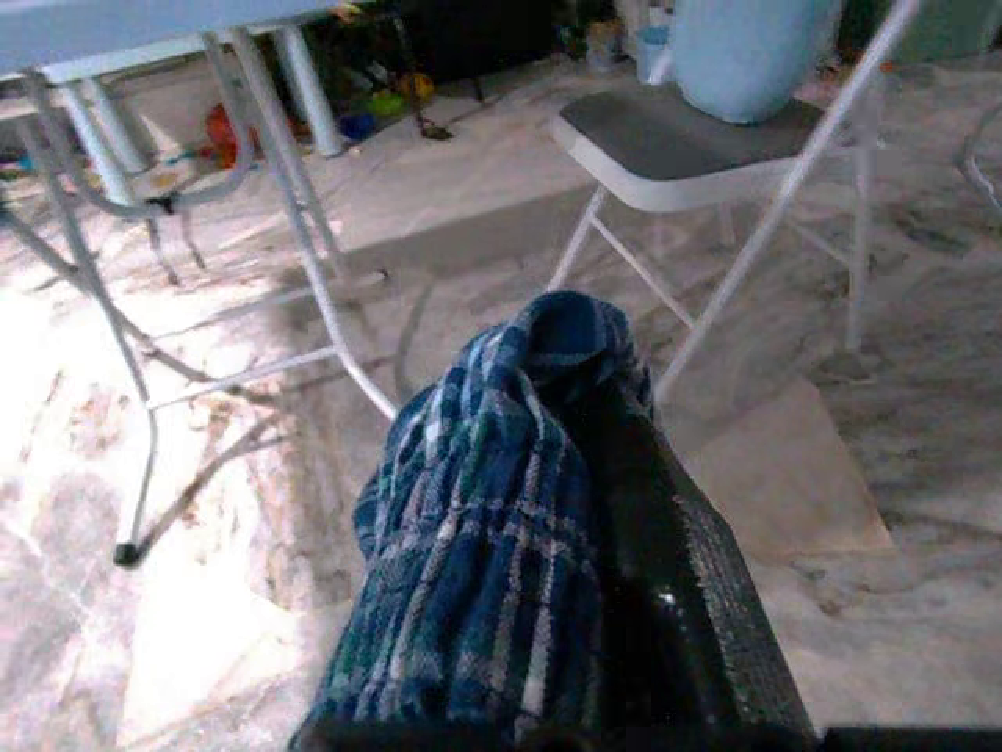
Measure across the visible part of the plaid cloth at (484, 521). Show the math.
Actual size: about 5.0 cm
Endpoints: (451, 719), (519, 316)
Apparent size = sqrt((519 - 451)^2 + (719 - 316)^2) = 409 px
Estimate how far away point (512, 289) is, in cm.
137.1
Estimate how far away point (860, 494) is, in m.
0.891
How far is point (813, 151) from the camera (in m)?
0.792
